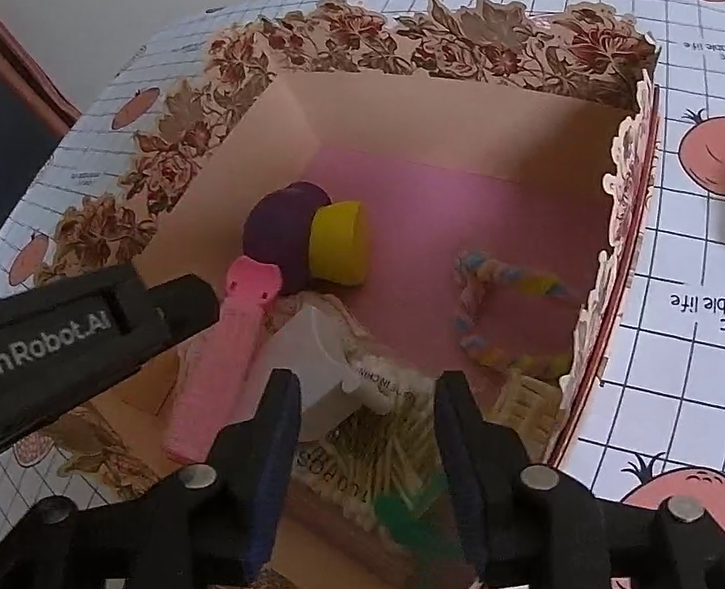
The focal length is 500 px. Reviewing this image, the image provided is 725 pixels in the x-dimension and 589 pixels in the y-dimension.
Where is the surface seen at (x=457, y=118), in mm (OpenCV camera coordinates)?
(50, -91, 241)

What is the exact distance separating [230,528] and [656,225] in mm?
230

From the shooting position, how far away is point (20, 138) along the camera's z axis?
35.21 inches

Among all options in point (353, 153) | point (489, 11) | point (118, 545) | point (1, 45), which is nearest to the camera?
point (118, 545)

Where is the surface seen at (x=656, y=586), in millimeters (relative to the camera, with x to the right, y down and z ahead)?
(46, 48, 58)

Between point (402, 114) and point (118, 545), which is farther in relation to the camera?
point (402, 114)

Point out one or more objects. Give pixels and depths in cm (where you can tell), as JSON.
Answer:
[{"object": "yellow cap", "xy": [342, 250], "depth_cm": 24.1}, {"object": "bow", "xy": [217, 379], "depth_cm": 21.6}, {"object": "pastel twisted rope", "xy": [469, 323]}, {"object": "purple ball", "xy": [277, 230], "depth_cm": 24.4}, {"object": "floral-rimmed cardboard box", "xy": [435, 40], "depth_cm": 20.5}, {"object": "white cup", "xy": [310, 362], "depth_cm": 20.8}]

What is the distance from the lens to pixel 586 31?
0.16 m

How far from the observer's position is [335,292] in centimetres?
26.5

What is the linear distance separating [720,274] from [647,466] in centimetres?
9.7

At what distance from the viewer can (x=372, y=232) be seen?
0.28 meters

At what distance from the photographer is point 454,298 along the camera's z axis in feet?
0.79

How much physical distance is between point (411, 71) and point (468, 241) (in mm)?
93

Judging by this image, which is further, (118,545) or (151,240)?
(151,240)

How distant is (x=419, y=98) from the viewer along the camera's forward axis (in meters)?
0.24

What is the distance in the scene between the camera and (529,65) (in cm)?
18.8

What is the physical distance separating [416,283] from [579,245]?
8.5cm

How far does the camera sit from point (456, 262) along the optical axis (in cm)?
24.9
